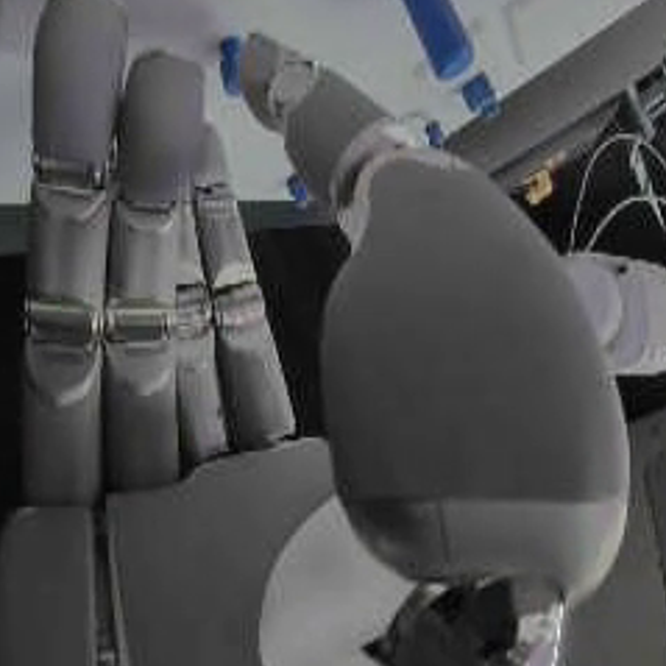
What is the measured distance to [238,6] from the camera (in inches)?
4.14

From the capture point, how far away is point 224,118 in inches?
6.65

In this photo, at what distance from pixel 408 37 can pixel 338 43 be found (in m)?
0.045

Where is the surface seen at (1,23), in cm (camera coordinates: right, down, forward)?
(-9.4, -6.5, 6.3)

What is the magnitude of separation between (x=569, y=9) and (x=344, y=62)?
17.8 centimetres

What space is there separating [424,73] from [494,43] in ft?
0.183

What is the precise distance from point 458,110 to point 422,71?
0.345ft

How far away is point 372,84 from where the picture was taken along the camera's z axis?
20.1 cm

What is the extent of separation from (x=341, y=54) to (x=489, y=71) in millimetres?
149

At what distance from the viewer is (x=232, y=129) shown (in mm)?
183

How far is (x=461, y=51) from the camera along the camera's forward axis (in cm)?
10.8

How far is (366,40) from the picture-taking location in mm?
157

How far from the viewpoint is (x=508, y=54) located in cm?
22.9

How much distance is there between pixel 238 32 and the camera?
117 millimetres

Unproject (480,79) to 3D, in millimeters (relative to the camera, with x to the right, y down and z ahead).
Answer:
(109, -139, 230)

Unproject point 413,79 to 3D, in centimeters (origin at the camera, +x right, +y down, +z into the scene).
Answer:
(5.5, -12.7, 21.4)

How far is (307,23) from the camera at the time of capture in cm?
12.9
